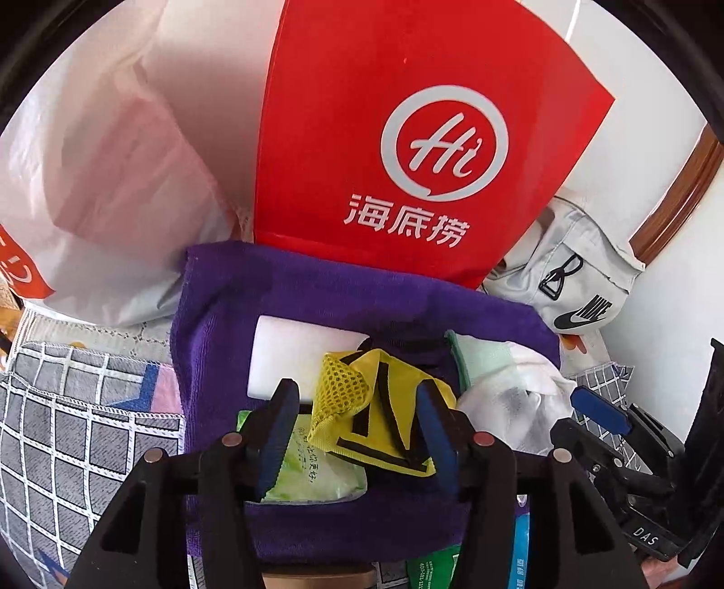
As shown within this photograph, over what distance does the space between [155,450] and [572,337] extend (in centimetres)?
51.1

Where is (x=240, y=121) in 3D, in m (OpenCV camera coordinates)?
(-0.109, -0.180, 0.197)

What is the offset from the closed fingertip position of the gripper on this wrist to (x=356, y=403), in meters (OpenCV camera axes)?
(0.000, 0.013, 0.013)

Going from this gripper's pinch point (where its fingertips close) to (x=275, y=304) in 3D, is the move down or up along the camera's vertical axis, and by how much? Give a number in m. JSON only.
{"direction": "up", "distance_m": 0.042}

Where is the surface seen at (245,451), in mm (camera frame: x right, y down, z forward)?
(-34, 41, 72)

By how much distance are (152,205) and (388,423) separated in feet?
0.631

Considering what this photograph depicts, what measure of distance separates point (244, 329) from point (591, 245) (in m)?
0.359

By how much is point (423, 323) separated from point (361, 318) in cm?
6.1

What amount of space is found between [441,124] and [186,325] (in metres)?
0.201

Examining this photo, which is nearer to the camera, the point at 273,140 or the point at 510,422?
the point at 273,140

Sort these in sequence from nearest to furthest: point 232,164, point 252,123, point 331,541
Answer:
point 331,541 → point 252,123 → point 232,164

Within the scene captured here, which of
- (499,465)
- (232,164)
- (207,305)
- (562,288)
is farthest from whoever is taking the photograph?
(562,288)

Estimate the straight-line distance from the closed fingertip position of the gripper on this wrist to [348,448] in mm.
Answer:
38

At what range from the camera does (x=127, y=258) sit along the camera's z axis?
0.377ft

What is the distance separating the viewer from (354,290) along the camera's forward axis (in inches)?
8.90

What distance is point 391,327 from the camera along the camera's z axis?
237 mm

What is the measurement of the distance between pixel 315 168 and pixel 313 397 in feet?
0.467

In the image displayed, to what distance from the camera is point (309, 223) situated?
0.645 feet

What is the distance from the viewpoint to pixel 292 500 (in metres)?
0.124

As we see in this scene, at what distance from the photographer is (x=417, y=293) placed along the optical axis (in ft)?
0.785

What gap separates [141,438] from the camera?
0.444ft

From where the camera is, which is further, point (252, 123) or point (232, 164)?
point (232, 164)

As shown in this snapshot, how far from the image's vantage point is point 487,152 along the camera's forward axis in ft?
0.475

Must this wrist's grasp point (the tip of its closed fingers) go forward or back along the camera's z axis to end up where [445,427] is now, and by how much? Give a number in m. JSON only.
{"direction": "back", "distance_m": 0.047}

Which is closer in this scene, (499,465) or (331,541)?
(499,465)

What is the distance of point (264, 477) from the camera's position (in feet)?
0.224

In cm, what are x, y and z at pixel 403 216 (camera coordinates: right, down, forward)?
(3.3, -7.1, 19.2)
